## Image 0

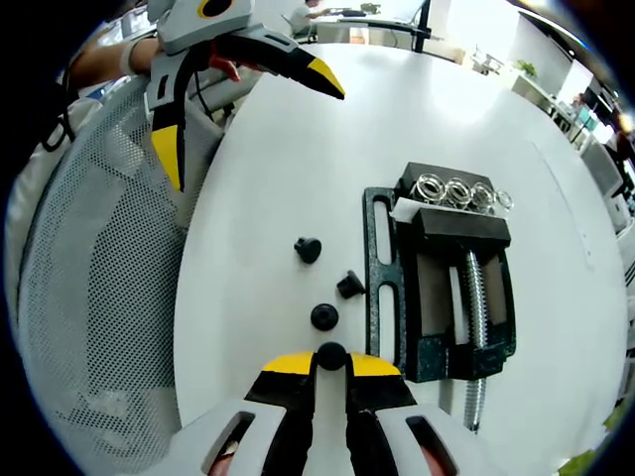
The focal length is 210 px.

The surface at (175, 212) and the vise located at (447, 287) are 272 mm apart.
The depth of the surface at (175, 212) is 194 mm.
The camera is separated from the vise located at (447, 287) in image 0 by 120 mm.
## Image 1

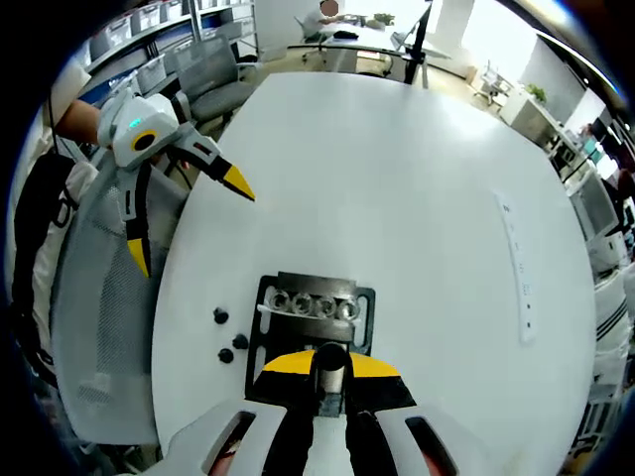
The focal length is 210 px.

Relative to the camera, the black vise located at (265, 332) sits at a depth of 222 mm.
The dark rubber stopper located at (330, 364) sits 114 mm from the camera.
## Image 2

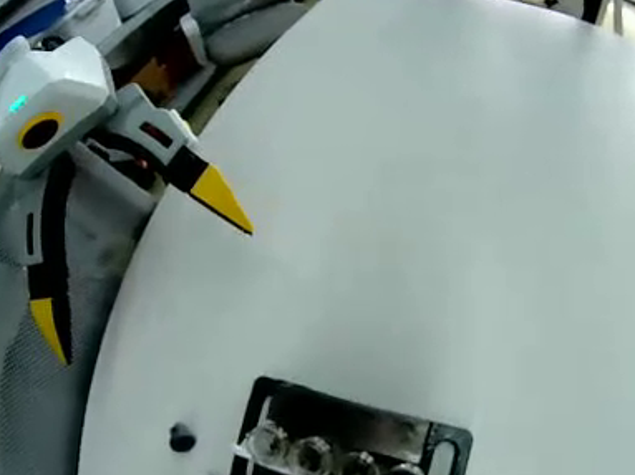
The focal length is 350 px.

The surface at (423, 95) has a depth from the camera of 319 mm.
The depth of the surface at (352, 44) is 402 mm.
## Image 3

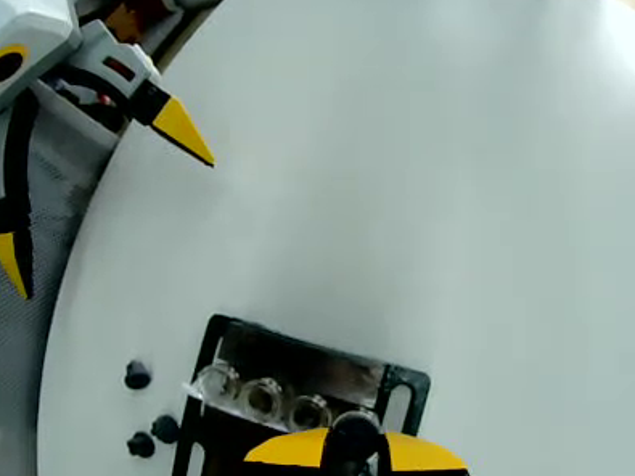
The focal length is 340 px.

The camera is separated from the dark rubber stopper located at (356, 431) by 111 mm.
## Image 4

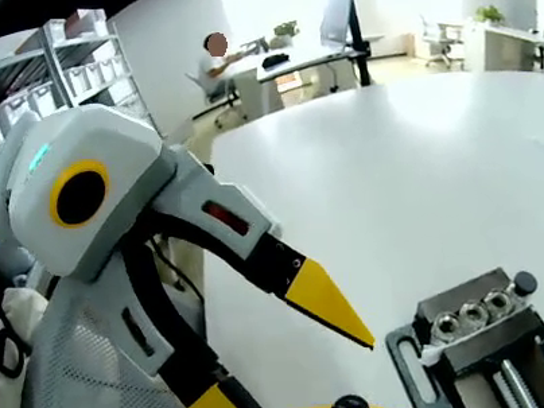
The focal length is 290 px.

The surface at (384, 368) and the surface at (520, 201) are 270 mm apart.
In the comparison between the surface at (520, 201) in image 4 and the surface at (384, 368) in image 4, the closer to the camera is the surface at (384, 368) in image 4.
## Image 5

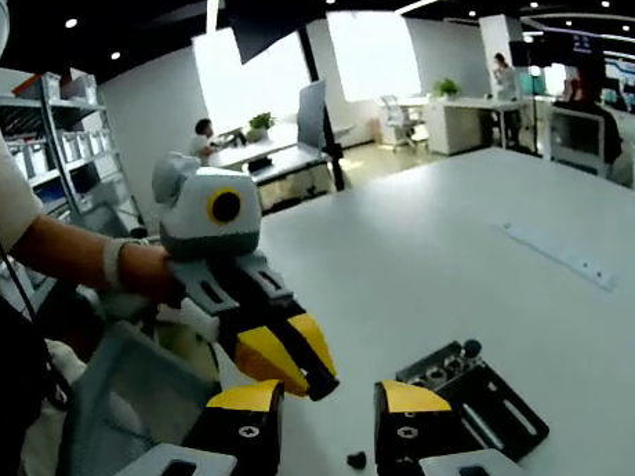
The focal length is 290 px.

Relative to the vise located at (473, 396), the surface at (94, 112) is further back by 2123 mm.
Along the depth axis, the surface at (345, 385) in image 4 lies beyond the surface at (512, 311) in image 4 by 50 mm.
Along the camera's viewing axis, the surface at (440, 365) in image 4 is 148 mm out.
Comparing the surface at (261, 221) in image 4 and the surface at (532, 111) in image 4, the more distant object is the surface at (532, 111) in image 4.
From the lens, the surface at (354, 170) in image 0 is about 187 mm away.
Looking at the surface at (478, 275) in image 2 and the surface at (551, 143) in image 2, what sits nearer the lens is the surface at (478, 275) in image 2.
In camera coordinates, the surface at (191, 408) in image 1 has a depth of 176 mm.
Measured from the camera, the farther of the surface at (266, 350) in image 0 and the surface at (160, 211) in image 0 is the surface at (160, 211) in image 0.
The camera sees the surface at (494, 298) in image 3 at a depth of 187 mm.
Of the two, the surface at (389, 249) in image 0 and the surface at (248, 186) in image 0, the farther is the surface at (248, 186) in image 0.
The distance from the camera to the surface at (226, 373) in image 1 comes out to 202 mm.
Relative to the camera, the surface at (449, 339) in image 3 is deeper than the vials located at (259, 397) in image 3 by 43 mm.
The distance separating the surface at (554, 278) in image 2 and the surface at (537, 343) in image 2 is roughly 50 mm.
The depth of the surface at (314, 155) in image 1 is 326 mm.
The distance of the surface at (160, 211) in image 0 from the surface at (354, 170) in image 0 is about 214 mm.
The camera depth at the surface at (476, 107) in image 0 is 257 mm.
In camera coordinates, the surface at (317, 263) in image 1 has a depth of 258 mm.
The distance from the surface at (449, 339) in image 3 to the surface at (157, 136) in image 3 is 285 mm.
